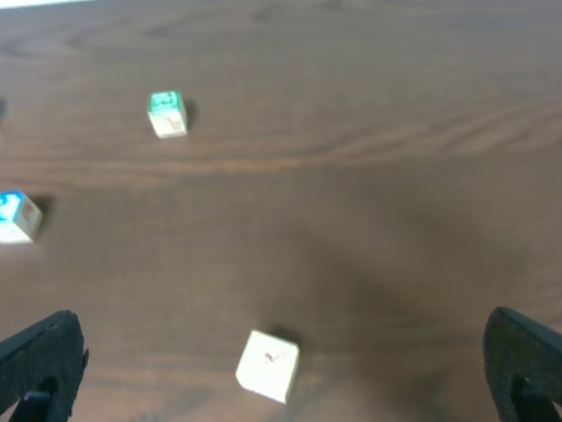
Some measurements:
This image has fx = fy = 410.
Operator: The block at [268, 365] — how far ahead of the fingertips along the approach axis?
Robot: 11.2 cm
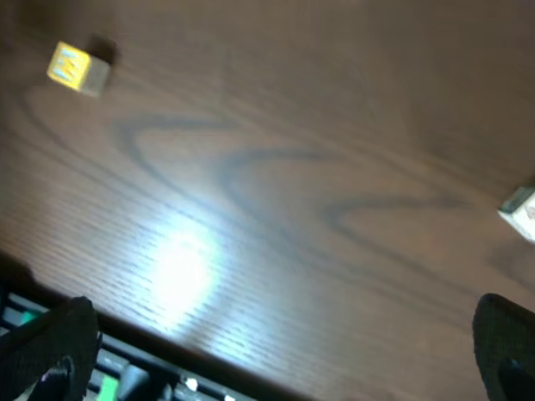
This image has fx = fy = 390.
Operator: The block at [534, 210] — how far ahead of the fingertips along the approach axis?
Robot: 16.8 cm
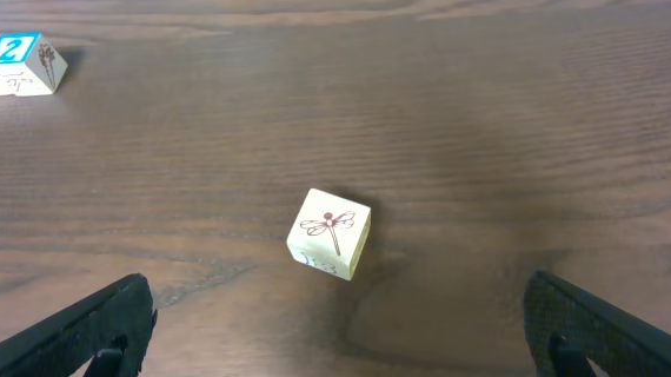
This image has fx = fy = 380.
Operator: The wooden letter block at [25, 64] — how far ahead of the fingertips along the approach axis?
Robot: 17.8 cm
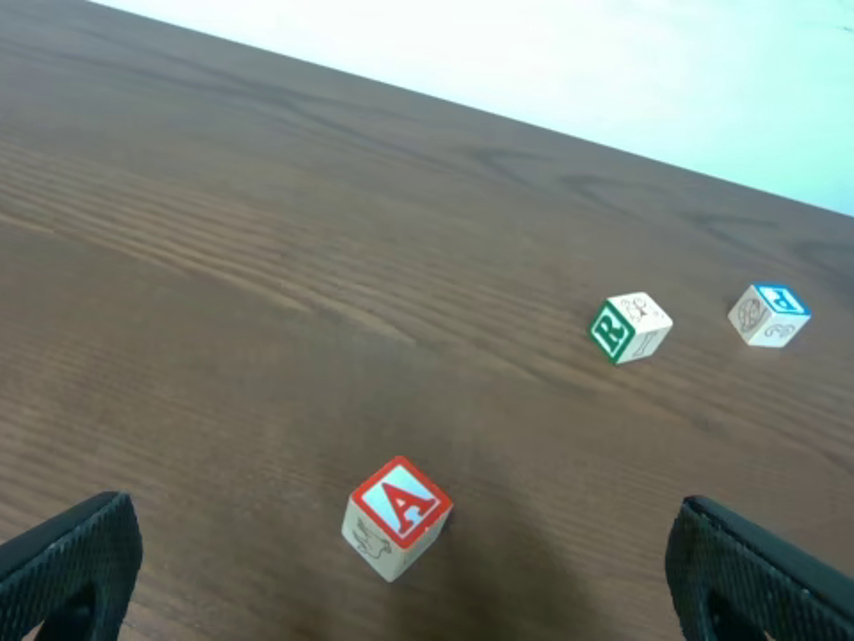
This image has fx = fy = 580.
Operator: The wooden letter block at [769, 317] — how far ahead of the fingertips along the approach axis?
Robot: 25.9 cm
